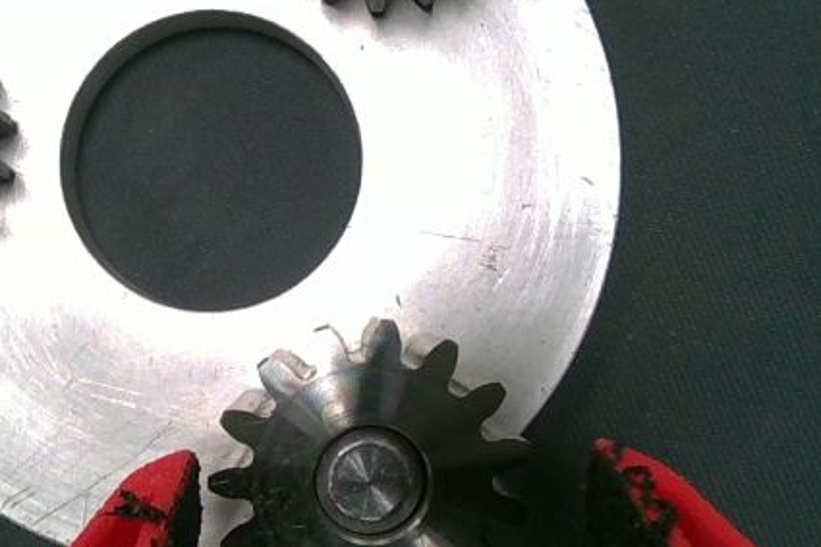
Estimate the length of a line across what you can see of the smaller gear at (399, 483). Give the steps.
True size ≈ 3.4 cm
Endpoints: (245, 466), (508, 496)
Size in pixels = √((508 - 245)² + (496 - 466)²) = 265 px
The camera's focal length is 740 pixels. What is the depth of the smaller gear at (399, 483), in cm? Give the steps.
Distance = focal length × true size / size in pixels = 740 × 3.4 / 265 = 9.5 cm
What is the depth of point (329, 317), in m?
0.128
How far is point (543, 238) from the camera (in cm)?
12.8
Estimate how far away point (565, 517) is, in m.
0.132
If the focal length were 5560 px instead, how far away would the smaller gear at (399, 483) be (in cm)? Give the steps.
Distance = focal length × true size / size in pixels = 5560 × 3.4 / 265 = 71.3 cm
